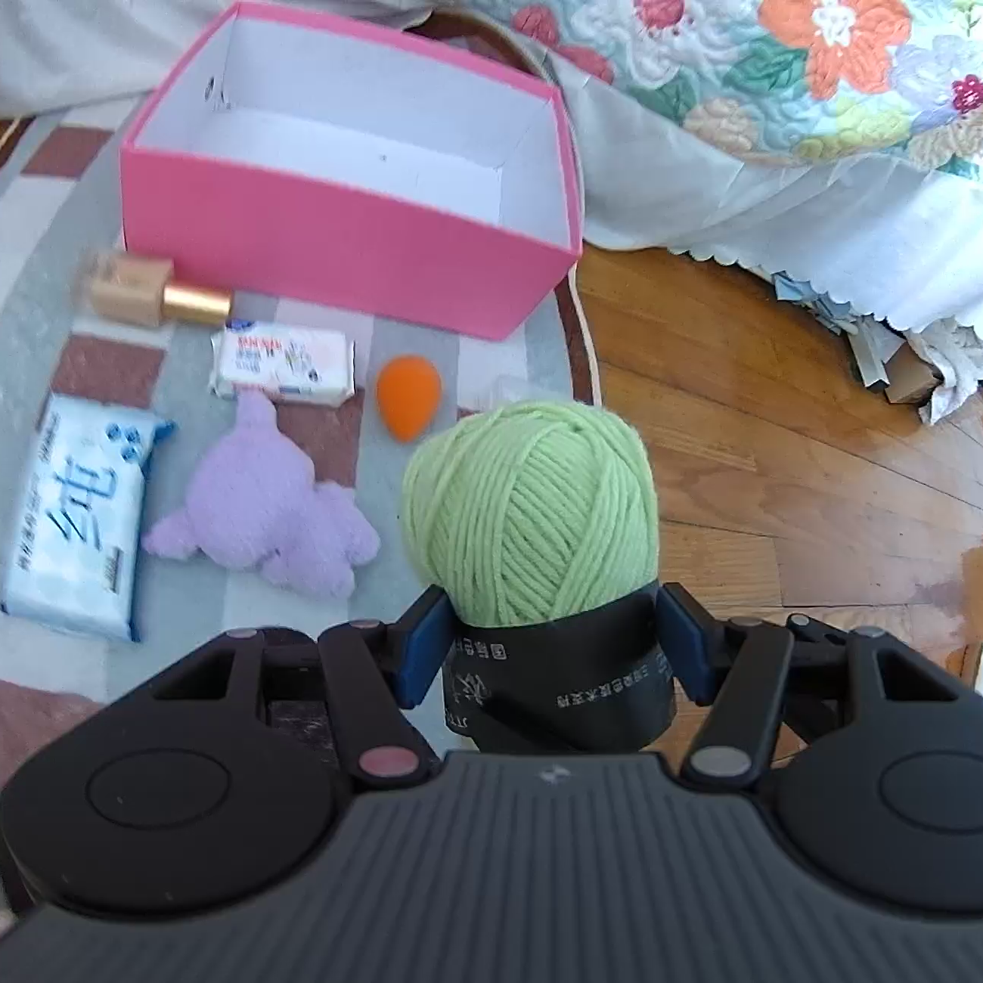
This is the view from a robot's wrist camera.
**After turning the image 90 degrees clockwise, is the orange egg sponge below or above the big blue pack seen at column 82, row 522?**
Below.

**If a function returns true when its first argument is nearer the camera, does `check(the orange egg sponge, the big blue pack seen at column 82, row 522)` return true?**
No.

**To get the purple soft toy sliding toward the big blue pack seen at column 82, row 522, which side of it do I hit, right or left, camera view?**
Right.

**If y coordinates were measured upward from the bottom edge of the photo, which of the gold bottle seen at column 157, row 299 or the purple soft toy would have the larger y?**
The gold bottle.

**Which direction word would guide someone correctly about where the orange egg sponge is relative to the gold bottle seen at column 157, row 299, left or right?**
Right.

